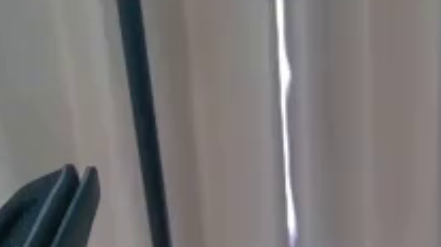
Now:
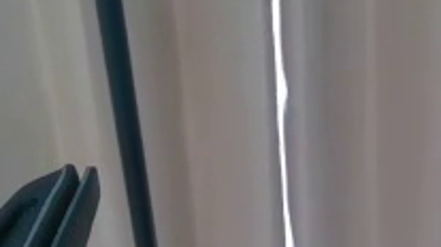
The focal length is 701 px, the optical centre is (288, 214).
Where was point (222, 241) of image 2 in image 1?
[229, 220]
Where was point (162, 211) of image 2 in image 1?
[173, 191]
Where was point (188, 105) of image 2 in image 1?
[198, 90]
